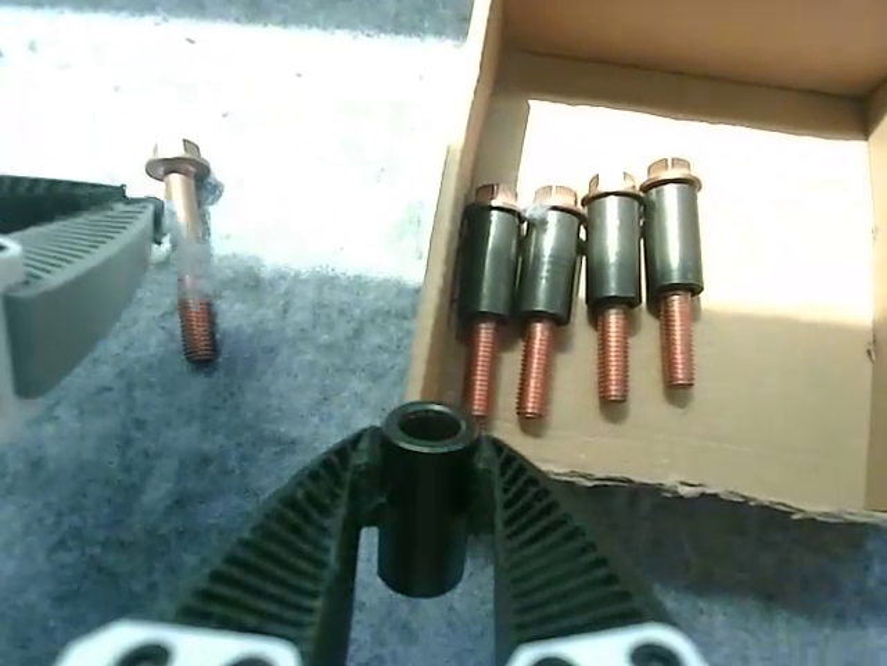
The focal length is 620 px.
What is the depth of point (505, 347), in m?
0.205
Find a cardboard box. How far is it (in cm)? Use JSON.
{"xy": [458, 208], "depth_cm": 18.0}
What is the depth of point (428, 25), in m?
0.237
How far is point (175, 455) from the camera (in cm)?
19.6
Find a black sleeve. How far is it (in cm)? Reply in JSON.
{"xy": [424, 500], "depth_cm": 11.2}
